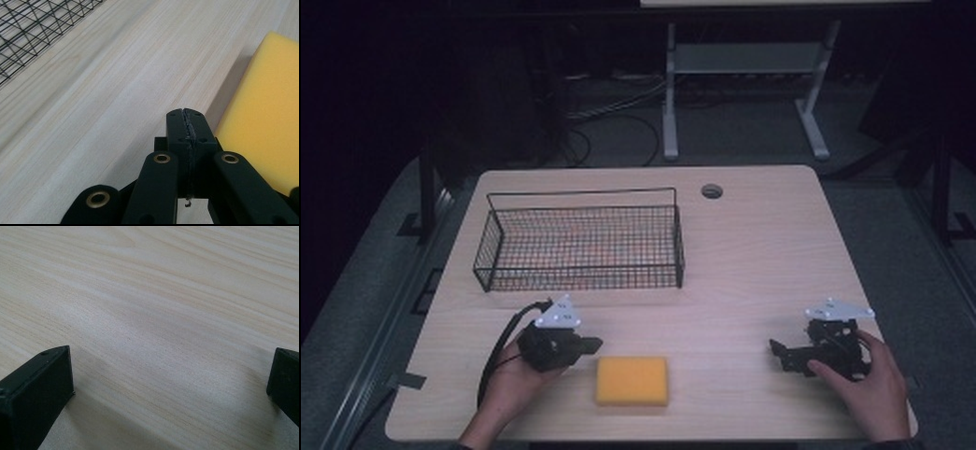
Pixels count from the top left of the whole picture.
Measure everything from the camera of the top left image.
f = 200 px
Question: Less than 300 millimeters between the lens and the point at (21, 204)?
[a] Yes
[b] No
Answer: a

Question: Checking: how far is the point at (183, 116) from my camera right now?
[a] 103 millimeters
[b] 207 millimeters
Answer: a

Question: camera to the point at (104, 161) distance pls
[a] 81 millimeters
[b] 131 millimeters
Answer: b

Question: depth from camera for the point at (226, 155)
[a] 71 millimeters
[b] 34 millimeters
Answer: a

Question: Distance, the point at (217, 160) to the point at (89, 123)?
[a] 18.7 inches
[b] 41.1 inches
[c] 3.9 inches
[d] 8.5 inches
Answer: c

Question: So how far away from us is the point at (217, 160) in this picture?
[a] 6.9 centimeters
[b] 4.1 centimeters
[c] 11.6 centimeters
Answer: a

